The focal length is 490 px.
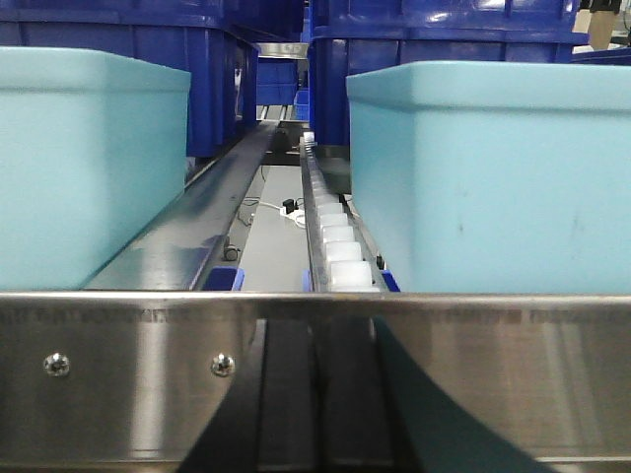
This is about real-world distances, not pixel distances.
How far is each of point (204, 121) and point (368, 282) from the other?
0.43 metres

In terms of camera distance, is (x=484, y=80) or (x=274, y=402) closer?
(x=274, y=402)

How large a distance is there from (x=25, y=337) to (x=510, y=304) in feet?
0.66

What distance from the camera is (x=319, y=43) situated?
0.59 m

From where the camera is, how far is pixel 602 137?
22.7 cm

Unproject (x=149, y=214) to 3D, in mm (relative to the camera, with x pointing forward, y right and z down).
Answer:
(354, -120, -4)

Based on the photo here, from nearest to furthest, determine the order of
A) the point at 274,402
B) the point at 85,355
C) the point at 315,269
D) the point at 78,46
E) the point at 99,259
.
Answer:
the point at 274,402, the point at 85,355, the point at 99,259, the point at 315,269, the point at 78,46

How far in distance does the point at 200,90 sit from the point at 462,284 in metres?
0.48

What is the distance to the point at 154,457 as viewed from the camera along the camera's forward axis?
0.20 m

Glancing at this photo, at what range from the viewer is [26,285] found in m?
0.25

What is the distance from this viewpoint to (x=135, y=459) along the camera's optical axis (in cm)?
20.4

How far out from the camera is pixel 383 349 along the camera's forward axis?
0.321 ft

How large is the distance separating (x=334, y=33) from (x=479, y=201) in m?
0.44

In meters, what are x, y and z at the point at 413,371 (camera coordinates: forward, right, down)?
(0.090, 0.018, 0.028)

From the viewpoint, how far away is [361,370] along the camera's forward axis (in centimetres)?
9.2

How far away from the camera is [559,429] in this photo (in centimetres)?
20.8

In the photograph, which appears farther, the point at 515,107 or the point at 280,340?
the point at 515,107

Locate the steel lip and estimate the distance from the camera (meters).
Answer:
[137,335], 0.206 meters
